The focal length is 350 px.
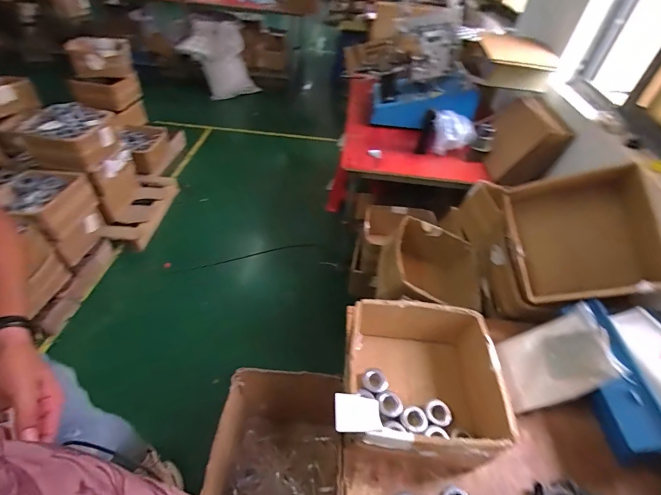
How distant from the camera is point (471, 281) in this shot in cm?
138.4

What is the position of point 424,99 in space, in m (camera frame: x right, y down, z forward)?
(0.481, -0.764, 1.821)

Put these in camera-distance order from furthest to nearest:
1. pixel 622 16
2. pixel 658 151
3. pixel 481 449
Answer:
1. pixel 622 16
2. pixel 658 151
3. pixel 481 449

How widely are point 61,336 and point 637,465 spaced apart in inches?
80.80

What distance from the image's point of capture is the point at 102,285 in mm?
1823

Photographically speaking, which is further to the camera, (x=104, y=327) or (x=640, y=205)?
(x=104, y=327)

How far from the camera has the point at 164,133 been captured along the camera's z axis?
2.55 meters

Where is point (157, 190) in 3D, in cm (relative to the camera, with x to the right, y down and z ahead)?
(-109.4, -36.2, 223.9)

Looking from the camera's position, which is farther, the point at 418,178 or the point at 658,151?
the point at 418,178

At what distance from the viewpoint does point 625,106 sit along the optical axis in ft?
4.16

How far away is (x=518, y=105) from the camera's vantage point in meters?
1.62

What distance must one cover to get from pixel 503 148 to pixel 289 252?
1.25 meters

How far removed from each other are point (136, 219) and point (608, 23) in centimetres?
246.3

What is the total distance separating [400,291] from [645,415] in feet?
2.03

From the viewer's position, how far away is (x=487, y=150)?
1665 mm

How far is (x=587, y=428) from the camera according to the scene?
863mm

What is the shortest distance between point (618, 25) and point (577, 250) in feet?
3.50

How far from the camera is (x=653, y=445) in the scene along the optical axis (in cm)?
70.4

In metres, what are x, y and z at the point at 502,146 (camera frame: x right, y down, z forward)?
(0.783, -0.459, 1.608)

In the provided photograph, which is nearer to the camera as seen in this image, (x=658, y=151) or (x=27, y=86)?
(x=658, y=151)

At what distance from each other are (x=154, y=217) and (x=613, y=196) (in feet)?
6.97

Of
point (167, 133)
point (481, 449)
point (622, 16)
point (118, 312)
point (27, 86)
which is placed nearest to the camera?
point (481, 449)

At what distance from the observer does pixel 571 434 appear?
0.86 meters
